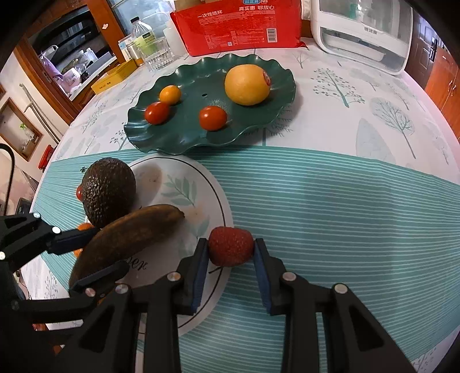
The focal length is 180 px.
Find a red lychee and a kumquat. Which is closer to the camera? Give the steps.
Red lychee: pixel (230, 246), depth ≈ 10.6 cm
Kumquat: pixel (170, 95), depth ≈ 20.7 cm
Compare the depths: 10.6 < 20.7
Answer: red lychee
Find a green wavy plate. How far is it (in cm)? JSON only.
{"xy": [184, 134], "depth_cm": 19.0}
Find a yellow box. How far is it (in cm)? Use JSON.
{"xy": [113, 77], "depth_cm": 38.4}
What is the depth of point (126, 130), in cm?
19.2
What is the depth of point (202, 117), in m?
0.169
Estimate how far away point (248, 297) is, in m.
0.116
